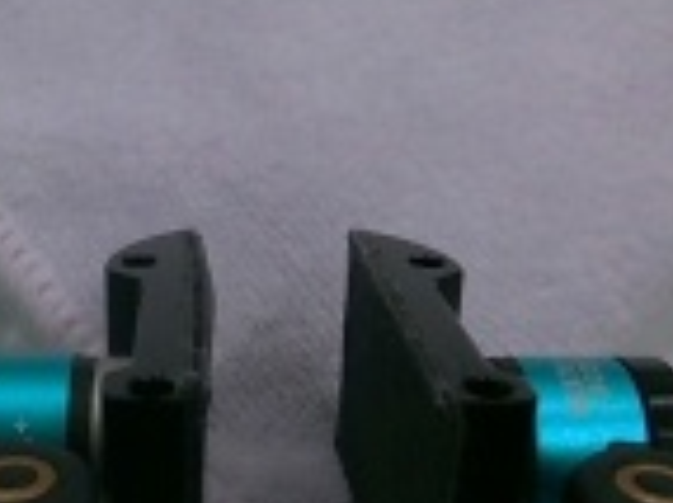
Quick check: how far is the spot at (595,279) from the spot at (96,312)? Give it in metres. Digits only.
0.057

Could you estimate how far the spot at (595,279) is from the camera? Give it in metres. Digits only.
0.122

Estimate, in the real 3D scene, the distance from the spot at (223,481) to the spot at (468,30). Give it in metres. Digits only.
0.076

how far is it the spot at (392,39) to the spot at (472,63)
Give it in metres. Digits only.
0.011

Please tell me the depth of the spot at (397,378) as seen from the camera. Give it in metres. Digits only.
0.083

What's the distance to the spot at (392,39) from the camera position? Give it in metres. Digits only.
0.141

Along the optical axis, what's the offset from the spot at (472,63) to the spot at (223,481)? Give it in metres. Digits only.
-0.044

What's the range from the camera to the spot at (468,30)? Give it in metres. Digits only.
0.145

